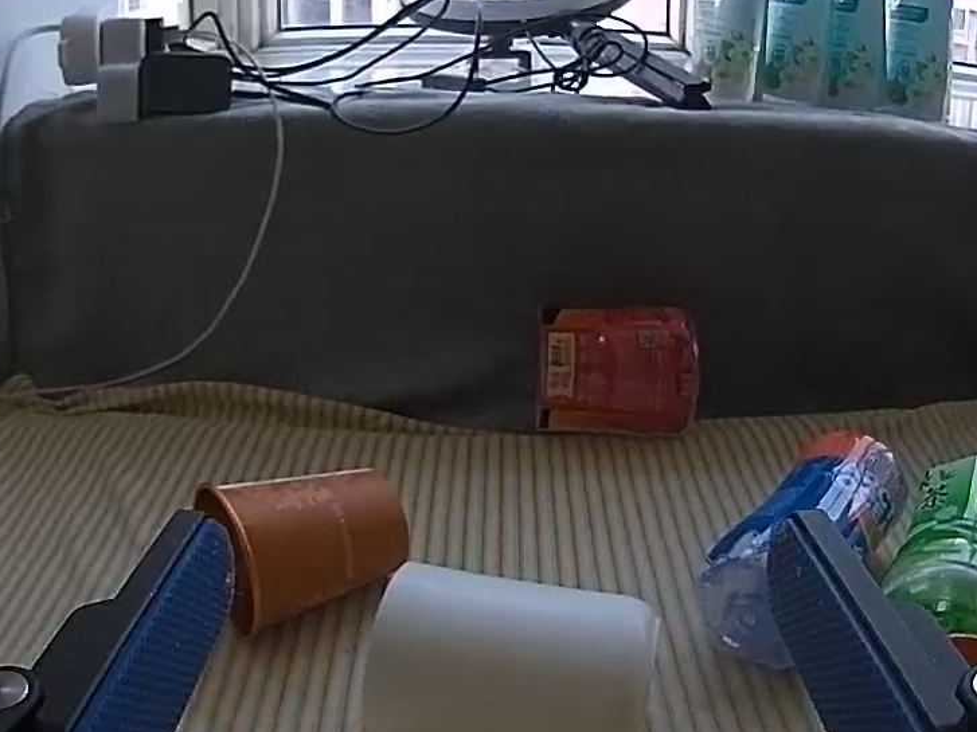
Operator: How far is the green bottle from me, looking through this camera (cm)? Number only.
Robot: 28.6
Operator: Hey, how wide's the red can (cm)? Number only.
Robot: 9.6
